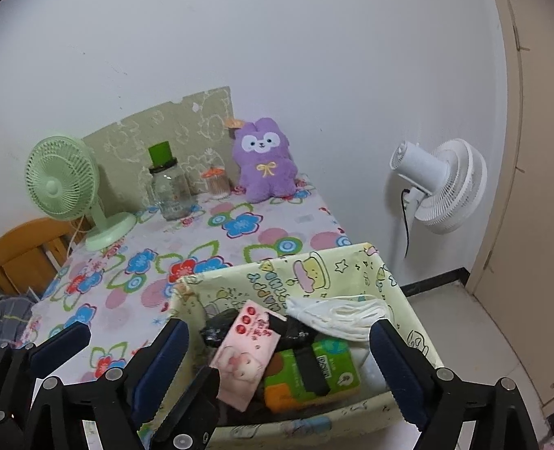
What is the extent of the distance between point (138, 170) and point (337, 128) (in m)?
0.58

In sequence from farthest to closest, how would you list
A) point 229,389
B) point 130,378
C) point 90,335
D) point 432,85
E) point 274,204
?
point 432,85 → point 274,204 → point 229,389 → point 90,335 → point 130,378

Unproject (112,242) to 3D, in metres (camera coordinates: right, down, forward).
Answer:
(-0.420, 0.033, 0.543)

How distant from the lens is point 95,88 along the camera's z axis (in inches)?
19.22

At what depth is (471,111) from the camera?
2.114 ft

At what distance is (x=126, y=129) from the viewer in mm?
575

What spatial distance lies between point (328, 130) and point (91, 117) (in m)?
0.69

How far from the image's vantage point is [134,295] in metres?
0.36

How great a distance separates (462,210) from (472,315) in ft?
2.77

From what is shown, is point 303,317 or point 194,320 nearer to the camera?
point 303,317

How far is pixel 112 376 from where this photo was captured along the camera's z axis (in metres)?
0.06

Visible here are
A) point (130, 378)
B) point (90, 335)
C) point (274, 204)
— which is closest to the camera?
point (130, 378)

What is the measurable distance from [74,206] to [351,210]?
798mm

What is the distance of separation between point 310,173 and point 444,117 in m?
0.52

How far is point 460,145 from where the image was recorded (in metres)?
0.53

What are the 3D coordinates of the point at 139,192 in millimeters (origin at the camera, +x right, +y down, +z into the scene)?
(-411, -108, 668)

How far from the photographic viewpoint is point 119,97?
52.4 cm

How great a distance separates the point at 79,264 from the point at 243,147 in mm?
508

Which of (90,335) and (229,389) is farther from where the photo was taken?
(229,389)

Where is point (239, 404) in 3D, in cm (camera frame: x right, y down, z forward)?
(-2.9, 13.0, 14.8)

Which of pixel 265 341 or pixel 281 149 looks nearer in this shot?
pixel 265 341

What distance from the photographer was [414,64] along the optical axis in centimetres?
57.0

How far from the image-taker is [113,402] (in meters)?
0.05
